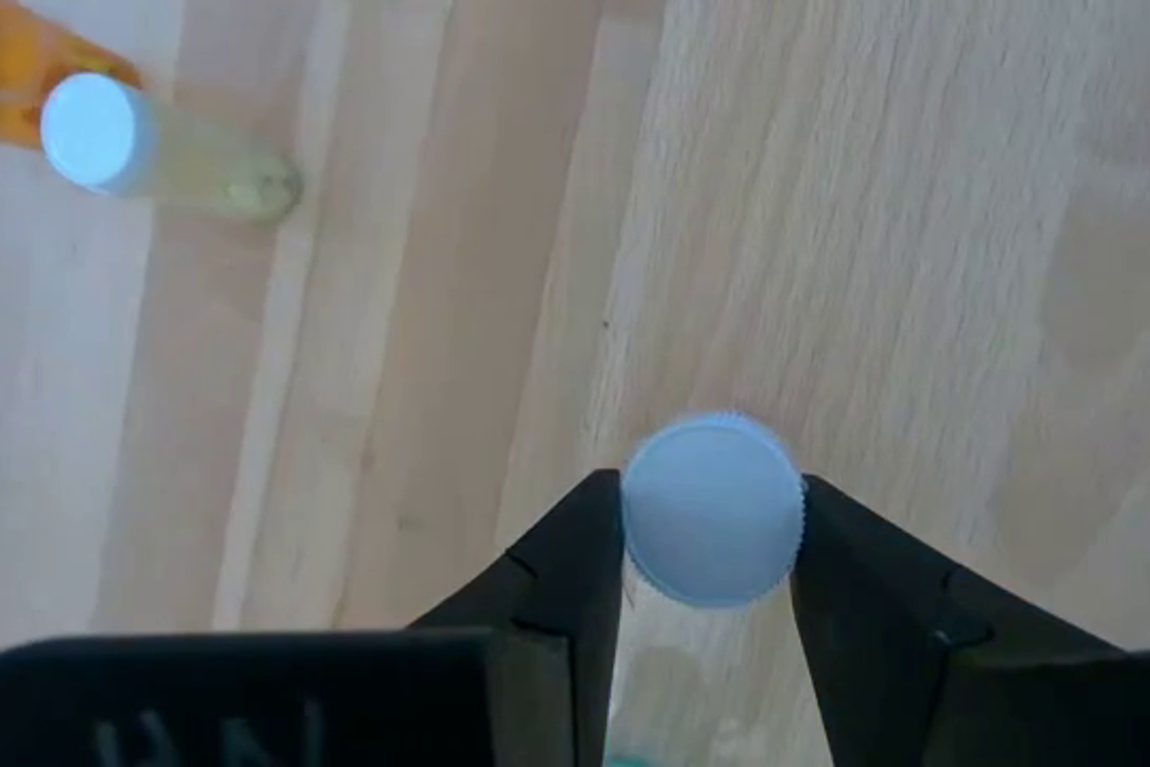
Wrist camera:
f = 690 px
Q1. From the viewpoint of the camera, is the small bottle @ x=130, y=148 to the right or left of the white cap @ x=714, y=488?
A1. left

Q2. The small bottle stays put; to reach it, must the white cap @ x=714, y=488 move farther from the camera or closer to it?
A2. farther

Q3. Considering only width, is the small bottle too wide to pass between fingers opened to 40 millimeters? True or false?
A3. false

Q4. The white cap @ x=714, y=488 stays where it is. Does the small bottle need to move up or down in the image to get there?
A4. down

